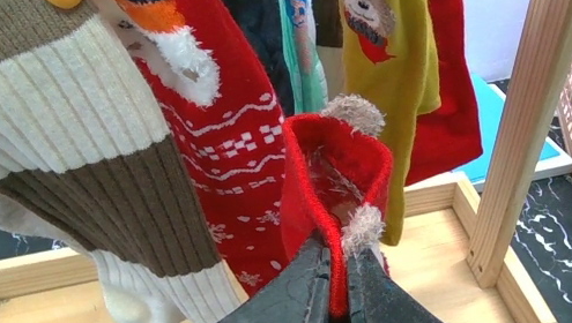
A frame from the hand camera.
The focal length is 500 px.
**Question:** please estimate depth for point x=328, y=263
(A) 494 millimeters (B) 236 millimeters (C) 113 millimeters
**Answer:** (C) 113 millimeters

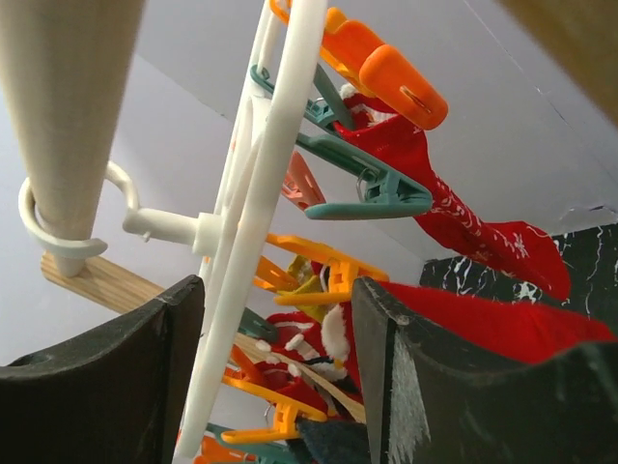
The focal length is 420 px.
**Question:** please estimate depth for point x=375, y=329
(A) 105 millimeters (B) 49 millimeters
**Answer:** (A) 105 millimeters

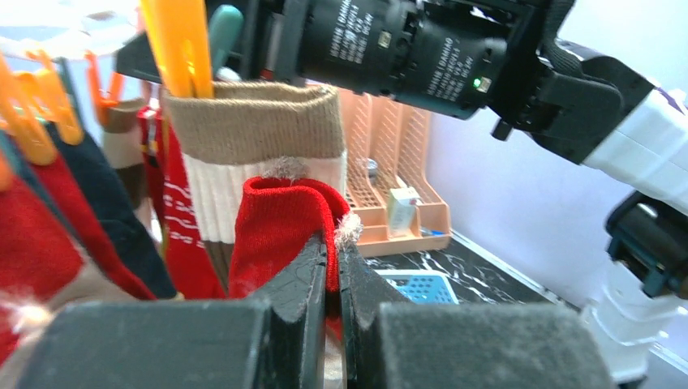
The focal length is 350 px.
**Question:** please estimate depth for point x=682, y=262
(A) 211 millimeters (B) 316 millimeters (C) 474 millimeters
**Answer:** (B) 316 millimeters

